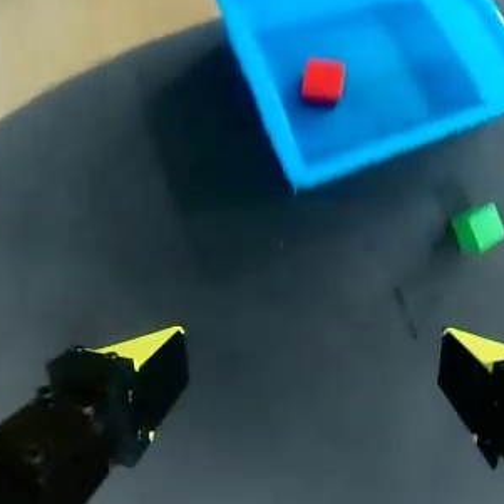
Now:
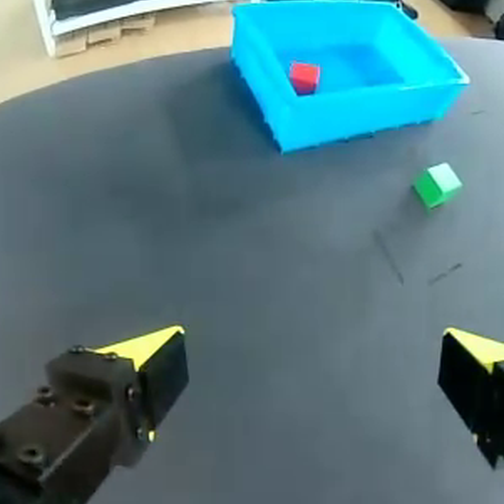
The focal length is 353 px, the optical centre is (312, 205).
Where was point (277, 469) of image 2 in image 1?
[286, 490]
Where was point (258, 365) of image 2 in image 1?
[272, 421]
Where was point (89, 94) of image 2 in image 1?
[68, 118]
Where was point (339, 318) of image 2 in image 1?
[347, 381]
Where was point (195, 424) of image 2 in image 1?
[221, 461]
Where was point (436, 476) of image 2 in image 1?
[412, 495]
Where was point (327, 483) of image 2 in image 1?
[324, 498]
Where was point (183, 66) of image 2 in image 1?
[172, 60]
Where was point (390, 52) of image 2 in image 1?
[443, 16]
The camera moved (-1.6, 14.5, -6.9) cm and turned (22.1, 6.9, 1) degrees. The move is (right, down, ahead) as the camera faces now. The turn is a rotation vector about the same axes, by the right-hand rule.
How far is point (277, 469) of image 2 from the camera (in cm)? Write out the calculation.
Same point in image 1: (286, 490)
Lens distortion: too large to triangulate
Estimated depth ≈ 19.1 cm
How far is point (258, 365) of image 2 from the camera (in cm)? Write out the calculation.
Same point in image 1: (272, 421)
Lens distortion: too large to triangulate
Estimated depth ≈ 22.9 cm
